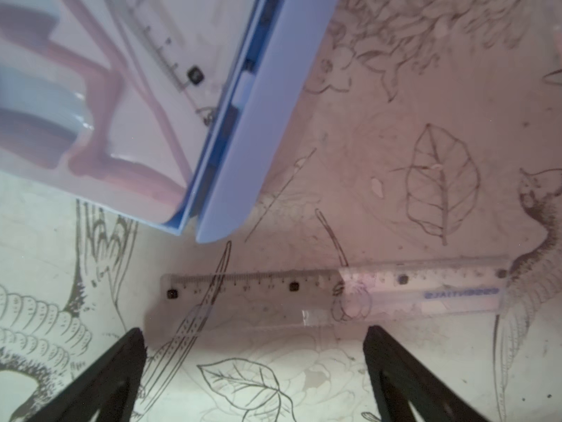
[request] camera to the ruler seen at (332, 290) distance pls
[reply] 11.0 cm.
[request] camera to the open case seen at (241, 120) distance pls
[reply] 6.3 cm.
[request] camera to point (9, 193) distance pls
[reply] 7.2 cm.
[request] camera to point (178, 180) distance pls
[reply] 6.9 cm.
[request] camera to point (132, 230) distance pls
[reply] 8.4 cm.
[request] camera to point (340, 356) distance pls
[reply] 12.1 cm.
